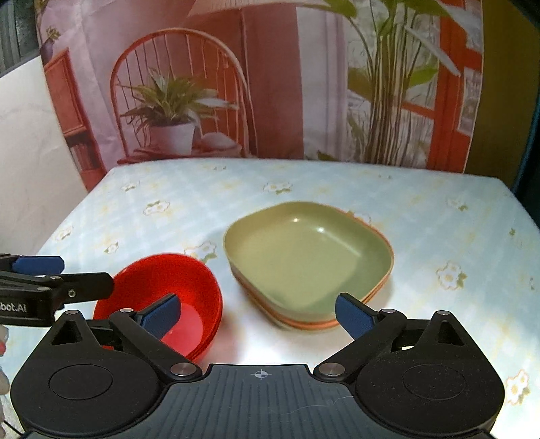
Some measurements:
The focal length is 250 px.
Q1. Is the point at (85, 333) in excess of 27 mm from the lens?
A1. yes

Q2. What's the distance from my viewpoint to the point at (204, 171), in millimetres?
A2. 479 mm

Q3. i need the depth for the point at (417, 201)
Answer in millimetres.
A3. 344 mm

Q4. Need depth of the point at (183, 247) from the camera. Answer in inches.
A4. 12.7 in

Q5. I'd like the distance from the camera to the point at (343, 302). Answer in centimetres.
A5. 11.7 cm

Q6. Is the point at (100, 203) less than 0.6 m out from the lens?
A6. yes

